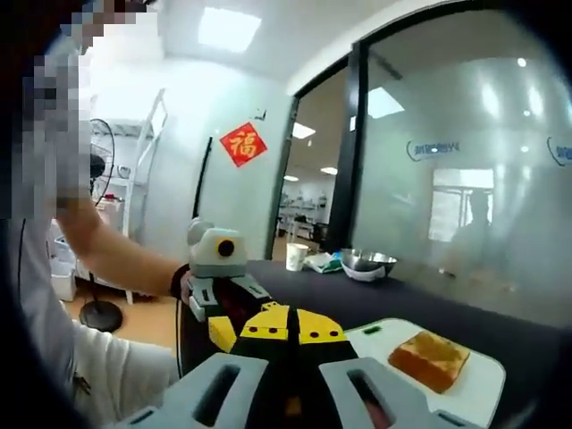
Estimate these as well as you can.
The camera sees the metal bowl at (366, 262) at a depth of 550 mm.
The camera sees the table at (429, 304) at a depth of 400 mm.
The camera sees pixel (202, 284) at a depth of 203 mm.
